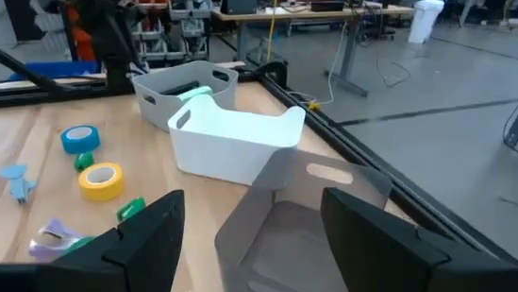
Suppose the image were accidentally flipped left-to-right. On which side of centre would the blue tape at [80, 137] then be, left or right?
Right
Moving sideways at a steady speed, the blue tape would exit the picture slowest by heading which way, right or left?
Right
